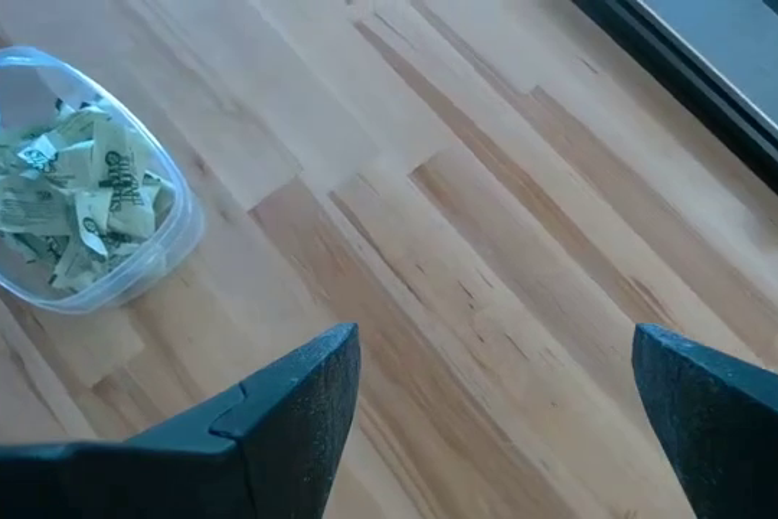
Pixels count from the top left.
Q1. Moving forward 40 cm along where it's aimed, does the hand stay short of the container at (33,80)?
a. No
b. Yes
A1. a. No

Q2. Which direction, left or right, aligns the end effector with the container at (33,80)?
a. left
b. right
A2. a. left

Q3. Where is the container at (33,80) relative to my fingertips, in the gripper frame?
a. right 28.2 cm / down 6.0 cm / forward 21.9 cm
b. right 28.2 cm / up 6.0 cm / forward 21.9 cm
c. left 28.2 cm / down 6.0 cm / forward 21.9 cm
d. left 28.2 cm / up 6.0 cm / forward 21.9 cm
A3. d. left 28.2 cm / up 6.0 cm / forward 21.9 cm

